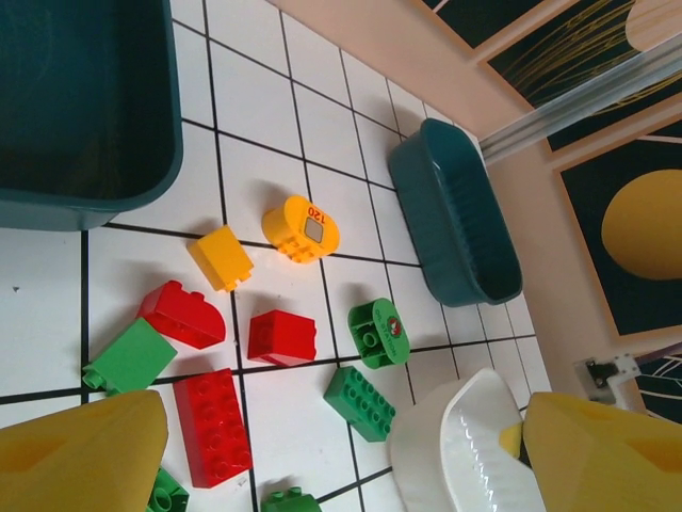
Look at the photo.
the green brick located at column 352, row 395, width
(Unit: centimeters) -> Just about 3.3 centimeters.
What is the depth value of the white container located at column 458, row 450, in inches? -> I'd estimate 16.9 inches.
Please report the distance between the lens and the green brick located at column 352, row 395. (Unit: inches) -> 13.5 inches from the camera.
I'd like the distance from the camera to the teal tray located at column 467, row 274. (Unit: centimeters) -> Roughly 46.8 centimeters.
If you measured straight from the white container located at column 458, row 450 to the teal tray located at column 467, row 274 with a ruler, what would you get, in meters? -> Around 0.184 meters, point to point.
